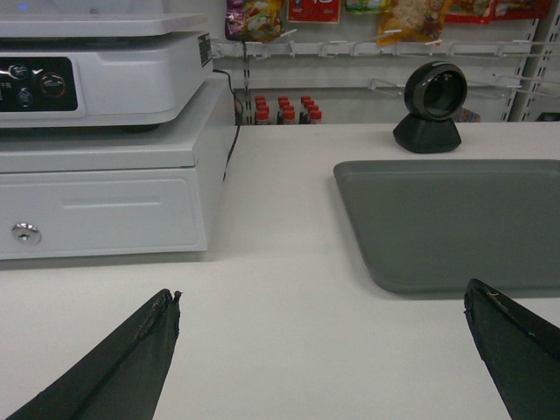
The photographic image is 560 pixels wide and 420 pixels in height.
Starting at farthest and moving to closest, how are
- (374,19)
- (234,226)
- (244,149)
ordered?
(374,19) > (244,149) > (234,226)

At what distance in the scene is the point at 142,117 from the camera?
0.869 feet

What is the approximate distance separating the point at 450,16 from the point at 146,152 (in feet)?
3.63

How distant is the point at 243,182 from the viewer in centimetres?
48.7

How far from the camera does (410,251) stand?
0.34 meters

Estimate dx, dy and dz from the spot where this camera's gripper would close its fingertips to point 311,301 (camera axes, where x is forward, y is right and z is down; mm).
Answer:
(185, 11, 46)

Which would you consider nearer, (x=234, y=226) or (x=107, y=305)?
(x=107, y=305)

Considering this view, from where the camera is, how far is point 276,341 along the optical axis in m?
0.25

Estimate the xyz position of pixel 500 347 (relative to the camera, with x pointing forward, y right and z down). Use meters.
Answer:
(0.086, 0.053, 0.032)

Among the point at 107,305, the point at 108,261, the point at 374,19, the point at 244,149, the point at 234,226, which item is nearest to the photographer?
the point at 107,305

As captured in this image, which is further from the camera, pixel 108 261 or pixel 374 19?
pixel 374 19

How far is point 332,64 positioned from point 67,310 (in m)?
1.06

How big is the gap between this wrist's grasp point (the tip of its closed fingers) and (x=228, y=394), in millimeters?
151

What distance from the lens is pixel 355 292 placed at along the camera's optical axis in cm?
29.4

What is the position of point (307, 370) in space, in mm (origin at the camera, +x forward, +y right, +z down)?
(230, 14, 101)

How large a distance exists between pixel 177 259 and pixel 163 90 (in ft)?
0.50

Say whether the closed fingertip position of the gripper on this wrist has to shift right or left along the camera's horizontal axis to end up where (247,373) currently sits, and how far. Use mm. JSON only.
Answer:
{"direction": "left", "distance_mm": 34}

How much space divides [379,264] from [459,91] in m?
0.39

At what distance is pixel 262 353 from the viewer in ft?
0.79

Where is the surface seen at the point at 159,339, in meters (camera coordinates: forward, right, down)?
(0.087, -0.031, 0.030)

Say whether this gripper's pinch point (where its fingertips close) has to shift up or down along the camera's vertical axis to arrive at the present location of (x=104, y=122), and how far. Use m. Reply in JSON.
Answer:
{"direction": "up", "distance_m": 0.094}

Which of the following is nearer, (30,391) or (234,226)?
(30,391)

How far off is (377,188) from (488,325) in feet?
1.25

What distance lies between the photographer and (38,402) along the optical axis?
2.44 inches

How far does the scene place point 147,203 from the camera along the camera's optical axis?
29.2cm

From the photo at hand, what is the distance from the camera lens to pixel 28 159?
0.27m

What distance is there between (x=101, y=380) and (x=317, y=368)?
187mm
